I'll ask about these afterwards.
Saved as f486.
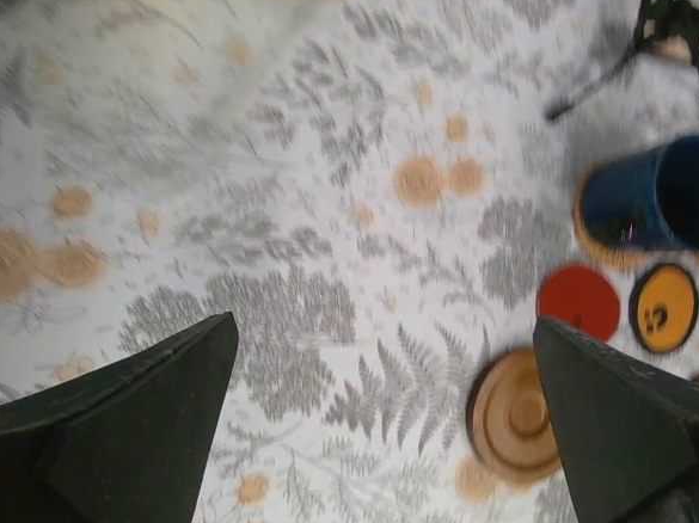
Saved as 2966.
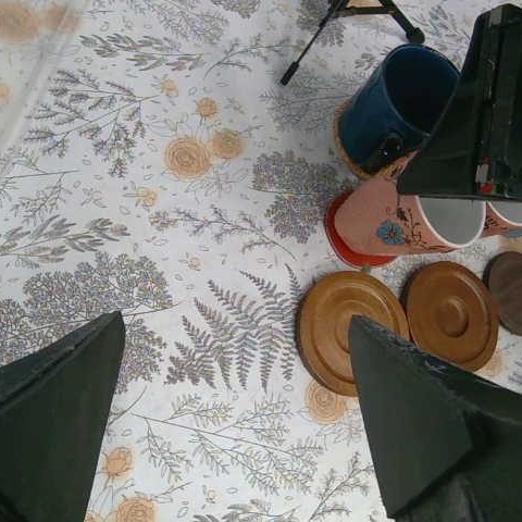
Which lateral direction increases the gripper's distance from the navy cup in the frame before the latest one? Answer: left
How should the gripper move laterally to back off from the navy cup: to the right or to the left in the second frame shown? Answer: left
